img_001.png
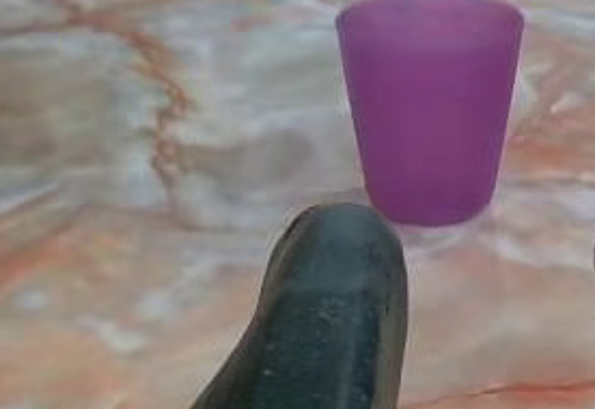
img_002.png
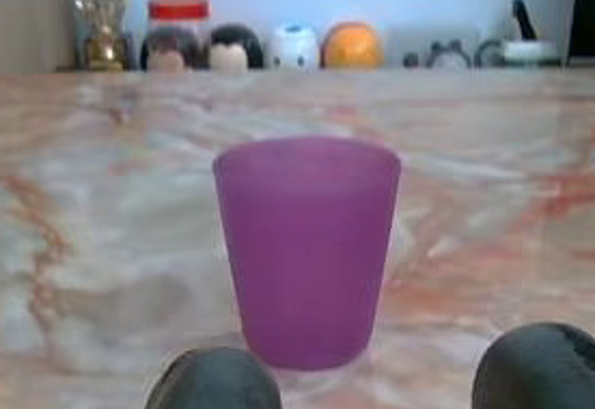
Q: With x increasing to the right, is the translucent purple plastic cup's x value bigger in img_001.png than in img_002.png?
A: yes
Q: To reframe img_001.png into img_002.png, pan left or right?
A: right
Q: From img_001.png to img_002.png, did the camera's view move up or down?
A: up
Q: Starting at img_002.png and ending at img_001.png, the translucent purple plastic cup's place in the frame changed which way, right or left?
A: right
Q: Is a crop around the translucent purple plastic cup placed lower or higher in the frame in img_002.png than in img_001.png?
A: lower
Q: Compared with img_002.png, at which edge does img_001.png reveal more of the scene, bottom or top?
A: bottom
